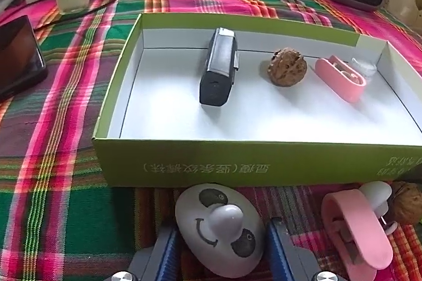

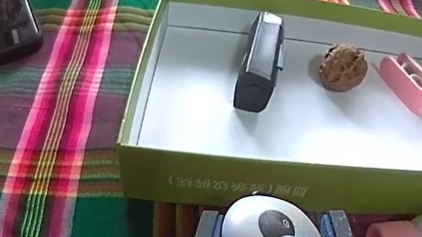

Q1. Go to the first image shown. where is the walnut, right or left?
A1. right

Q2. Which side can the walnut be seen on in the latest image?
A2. right

